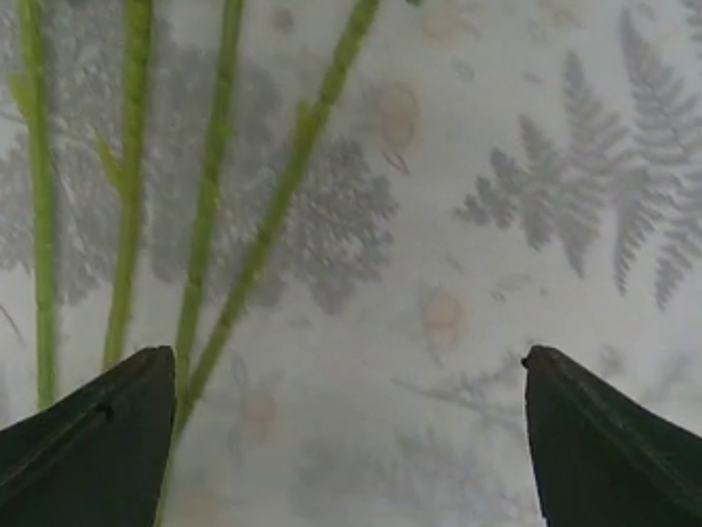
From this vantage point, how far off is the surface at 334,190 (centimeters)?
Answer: Estimated at 23.1cm.
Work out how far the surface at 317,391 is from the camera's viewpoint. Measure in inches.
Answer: Roughly 9.5in from the viewpoint.
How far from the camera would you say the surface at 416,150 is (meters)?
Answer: Estimated at 0.228m.
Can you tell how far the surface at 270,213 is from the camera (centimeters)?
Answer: That's 23.2cm.
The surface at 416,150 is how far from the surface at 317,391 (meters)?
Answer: About 0.075m apart.
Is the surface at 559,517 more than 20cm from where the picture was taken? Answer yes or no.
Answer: No
